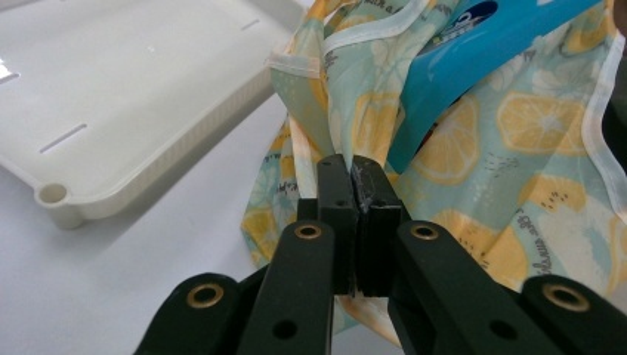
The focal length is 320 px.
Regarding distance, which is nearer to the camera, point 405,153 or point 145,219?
point 405,153

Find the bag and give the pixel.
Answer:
(518, 148)

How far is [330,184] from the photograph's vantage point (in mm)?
94

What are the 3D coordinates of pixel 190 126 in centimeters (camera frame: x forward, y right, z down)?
(23.3, -9.0, -3.7)

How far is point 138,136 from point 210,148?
5.6 cm

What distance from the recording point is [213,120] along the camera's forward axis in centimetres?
26.5

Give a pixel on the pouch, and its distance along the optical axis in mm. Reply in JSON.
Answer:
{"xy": [473, 51], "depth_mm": 134}

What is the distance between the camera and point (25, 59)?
0.25 meters

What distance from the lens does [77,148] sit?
0.23 meters

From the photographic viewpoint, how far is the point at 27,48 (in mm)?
256

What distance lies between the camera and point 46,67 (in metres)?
0.25

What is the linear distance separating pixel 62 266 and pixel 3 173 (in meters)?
0.08

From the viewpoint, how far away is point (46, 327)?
0.18 metres

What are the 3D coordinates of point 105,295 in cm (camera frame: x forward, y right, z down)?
(19.8, -12.9, 7.3)

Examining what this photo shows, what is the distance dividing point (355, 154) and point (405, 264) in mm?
57

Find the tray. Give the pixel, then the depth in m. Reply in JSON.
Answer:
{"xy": [110, 95], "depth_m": 0.262}

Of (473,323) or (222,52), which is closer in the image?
(473,323)

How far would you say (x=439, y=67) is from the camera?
137 millimetres

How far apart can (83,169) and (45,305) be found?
9.1 centimetres

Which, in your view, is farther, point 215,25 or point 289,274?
point 215,25
